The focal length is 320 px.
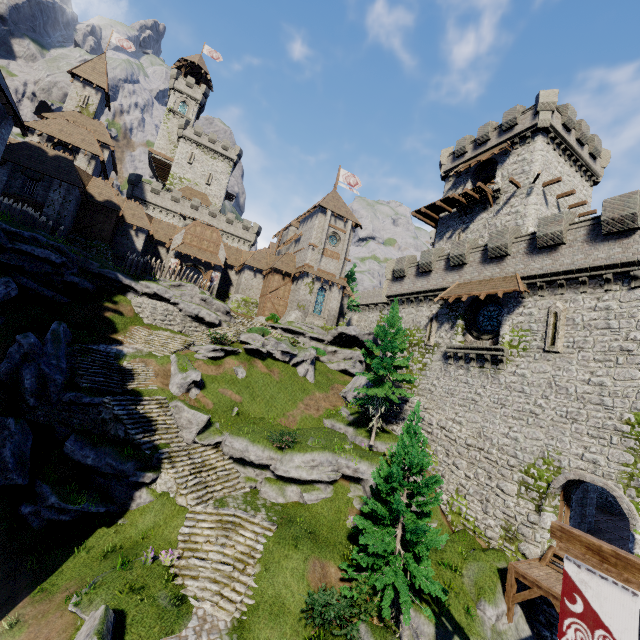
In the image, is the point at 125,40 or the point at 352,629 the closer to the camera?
the point at 352,629

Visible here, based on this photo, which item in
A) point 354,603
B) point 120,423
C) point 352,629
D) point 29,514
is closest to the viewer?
point 352,629

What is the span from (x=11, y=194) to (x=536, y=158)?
44.3 meters

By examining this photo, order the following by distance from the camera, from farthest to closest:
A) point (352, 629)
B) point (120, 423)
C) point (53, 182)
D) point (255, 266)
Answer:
point (255, 266) > point (53, 182) > point (120, 423) > point (352, 629)

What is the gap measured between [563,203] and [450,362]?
19.4 m

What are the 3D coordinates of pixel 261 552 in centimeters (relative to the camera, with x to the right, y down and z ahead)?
(-256, 1019, 1402)

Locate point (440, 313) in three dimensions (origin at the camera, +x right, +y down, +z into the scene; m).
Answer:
(9.16, -0.49, 24.31)

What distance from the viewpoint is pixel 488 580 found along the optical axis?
1427 centimetres

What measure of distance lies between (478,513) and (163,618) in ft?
50.8

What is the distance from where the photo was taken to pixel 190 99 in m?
61.3

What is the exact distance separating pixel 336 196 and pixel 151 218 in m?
24.8

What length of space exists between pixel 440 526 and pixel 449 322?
12.9 metres

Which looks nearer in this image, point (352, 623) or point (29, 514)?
point (352, 623)

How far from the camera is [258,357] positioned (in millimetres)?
29031

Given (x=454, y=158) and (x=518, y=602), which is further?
(x=454, y=158)

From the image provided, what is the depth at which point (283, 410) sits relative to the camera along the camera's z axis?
25.5 metres

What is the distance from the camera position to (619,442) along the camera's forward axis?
13961 millimetres

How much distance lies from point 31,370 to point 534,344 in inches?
1096

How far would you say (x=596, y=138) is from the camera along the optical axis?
2978cm

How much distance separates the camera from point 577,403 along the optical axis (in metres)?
15.6

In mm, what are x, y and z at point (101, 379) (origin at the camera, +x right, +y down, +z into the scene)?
(-13347, 3634, 19547)

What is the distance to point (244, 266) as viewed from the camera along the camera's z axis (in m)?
43.4

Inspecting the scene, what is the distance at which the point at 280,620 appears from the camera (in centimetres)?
1180
